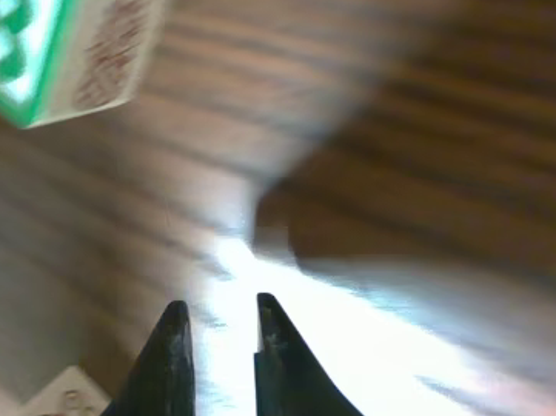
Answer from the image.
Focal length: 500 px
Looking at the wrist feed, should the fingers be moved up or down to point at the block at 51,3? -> Shift up.
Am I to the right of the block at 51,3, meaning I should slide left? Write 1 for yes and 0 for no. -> 1
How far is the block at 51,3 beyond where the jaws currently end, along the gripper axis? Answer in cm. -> Approximately 1.3 cm.
